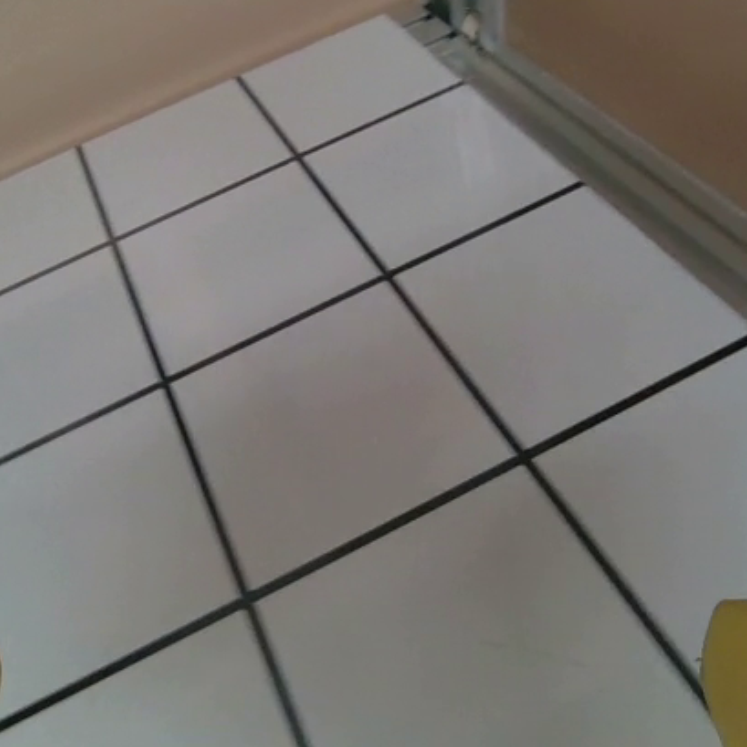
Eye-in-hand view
The forward offset of the metal rail at x=662, y=225 from the gripper's fingertips along the tool axis is 8.6 inches.
To reach the metal rail at x=662, y=225, the hand has to go right.
